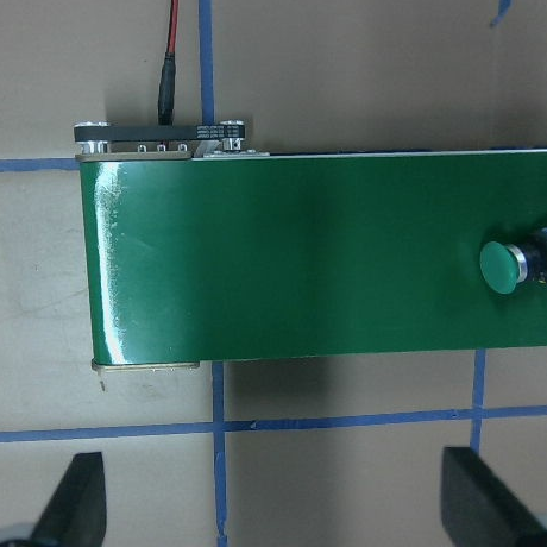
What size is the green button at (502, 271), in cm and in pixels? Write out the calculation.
Real span ≈ 3.7 cm
Edges: (484, 246), (514, 289)
Span in the image = √((514 - 484)² + (289 - 246)²) = 52 px
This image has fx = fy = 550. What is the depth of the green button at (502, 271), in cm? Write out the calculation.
Depth = focal length · real span / span in the image = 550 · 3.7 / 52 = 39.1 cm
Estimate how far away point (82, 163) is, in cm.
38.5
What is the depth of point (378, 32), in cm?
44.7
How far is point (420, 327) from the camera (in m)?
0.418
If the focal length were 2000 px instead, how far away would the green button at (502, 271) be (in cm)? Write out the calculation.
Depth = focal length · real span / span in the image = 2000 · 3.7 / 52 = 142.3 cm
